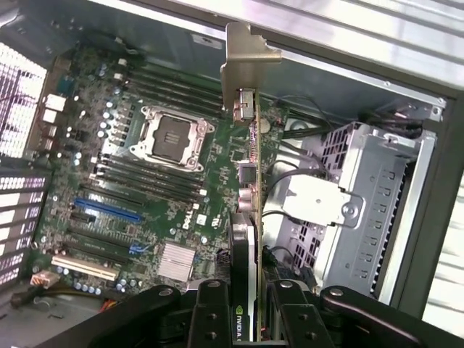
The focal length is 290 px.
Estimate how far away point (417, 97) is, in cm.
25.1
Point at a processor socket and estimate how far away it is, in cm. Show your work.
Pixel: (172, 134)
Edge pixels: (141, 130), (201, 147)
Size in the image = √((201 − 141)² + (147 − 130)²) = 62 px
True size ≈ 8.4 cm
Distance from the camera = focal length × true size / size in the image = 290 × 8.4 / 62 = 39.3 cm
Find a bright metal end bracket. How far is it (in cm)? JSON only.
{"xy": [249, 54], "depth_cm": 12.8}
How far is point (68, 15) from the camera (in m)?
0.302
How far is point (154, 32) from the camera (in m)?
0.285
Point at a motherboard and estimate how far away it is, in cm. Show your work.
Pixel: (150, 154)
Edge pixels: (127, 294), (160, 65)
Size in the image = √((160 − 127)² + (294 − 65)²) = 231 px
True size ≈ 31.3 cm
Distance from the camera = focal length × true size / size in the image = 290 × 31.3 / 231 = 39.3 cm
